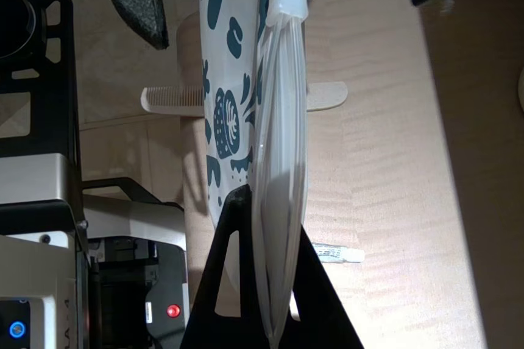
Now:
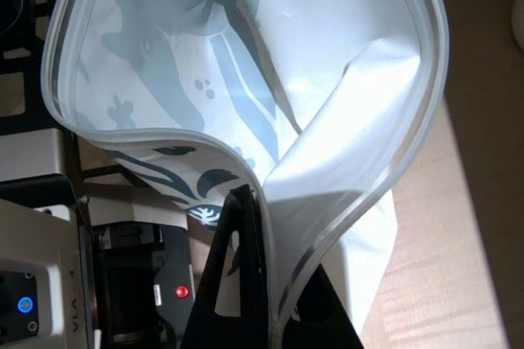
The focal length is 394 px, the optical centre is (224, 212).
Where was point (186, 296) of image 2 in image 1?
[177, 316]
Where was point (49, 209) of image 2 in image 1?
[47, 234]
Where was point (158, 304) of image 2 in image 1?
[149, 321]
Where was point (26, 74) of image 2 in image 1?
[33, 95]
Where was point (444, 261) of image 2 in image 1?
[441, 325]
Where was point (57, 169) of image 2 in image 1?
[58, 194]
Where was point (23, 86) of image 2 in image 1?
[29, 107]
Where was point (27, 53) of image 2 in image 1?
[36, 75]
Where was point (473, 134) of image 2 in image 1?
[475, 199]
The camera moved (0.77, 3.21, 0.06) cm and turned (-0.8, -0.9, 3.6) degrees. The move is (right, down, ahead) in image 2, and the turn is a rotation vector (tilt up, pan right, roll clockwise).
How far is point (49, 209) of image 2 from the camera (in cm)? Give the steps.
Same point in image 1: (47, 234)
Lens distortion: small
With the camera's turn undone = (47, 234) rotated by (0.8, 0.9, -3.6) degrees = (56, 239)
Disparity in y = 239 - 209 = 30 px
Pixels from centre = 239 - 212 = 27 px
Depth = (focal length * move down - pixels from centre * move ahead) / disparity = (394 * 3.21 - 27 * 0.06) / 30 = (1264.74 - 1.62) / 30 = 1263.12 / 30 = 42.1 cm
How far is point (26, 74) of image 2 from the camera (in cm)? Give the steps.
Same point in image 1: (33, 95)
Lens distortion: small
With the camera's turn undone = (33, 95) rotated by (0.8, 0.9, -3.6) degrees = (33, 102)
Disparity in y = 102 - 74 = 28 px
Pixels from centre = 102 - 212 = -110 px
Depth = (focal length * move down - pixels from centre * move ahead) / disparity = (394 * 3.21 - (-110) * 0.06) / 28 = (1264.74 - (-6.6)) / 28 = 1271.34 / 28 = 45.4 cm
